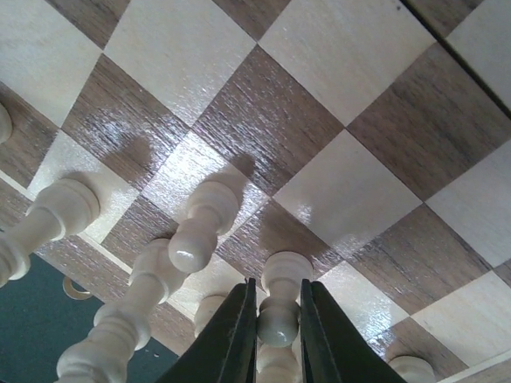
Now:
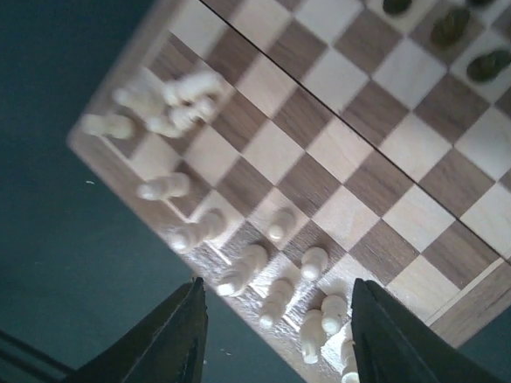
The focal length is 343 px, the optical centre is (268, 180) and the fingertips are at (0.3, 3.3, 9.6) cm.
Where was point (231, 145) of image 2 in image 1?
[73, 23]
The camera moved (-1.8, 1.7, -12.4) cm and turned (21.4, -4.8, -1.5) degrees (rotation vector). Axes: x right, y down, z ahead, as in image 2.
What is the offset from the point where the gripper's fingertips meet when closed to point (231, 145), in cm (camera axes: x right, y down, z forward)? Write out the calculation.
Match in image 1: (73, 23)
Lens distortion: small
Without the rotation = (73, 23) rotated by (-21.4, 4.8, 1.5) degrees = (127, 160)
Parallax in x = 127 - 231 = -104 px
Pixels from centre = 127 - 268 = -141 px
Depth = (focal length × move right - pixels from centre × move ahead) / parallax = (343 × (-1.8) - (-141) × (-12.4)) / (-104) = (-617.4 - 1748.4) / (-104) = -2365.8 / (-104) = 22.7 cm
Right of the camera = (x - centre x) × depth / focal length = (231 - 268) × 22.7 / 343 = -2.4 cm
Down from the camera = (y - centre y) × depth / focal length = (145 - 180) × 22.7 / 343 = -2.3 cm
From the fingertips = (right, down, depth) - fingertips = (-2.4, -2.3, 22.7) - (0.3, 3.3, 9.6) = (-2.7, -5.6, 13.1) cm
Between the fingers? no
